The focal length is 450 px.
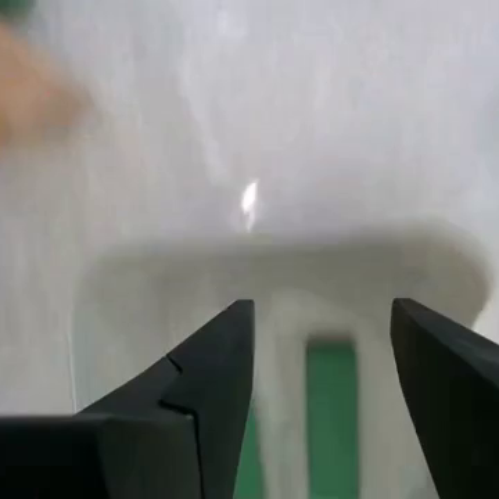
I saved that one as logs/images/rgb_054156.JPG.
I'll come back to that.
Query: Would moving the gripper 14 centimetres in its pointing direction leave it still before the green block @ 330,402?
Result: No.
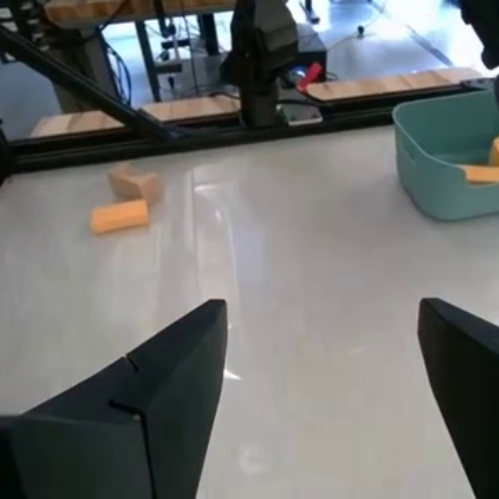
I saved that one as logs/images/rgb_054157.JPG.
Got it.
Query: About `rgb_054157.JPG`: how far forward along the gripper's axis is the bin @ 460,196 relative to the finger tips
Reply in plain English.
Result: Roughly 33.9 centimetres ahead of the tips.
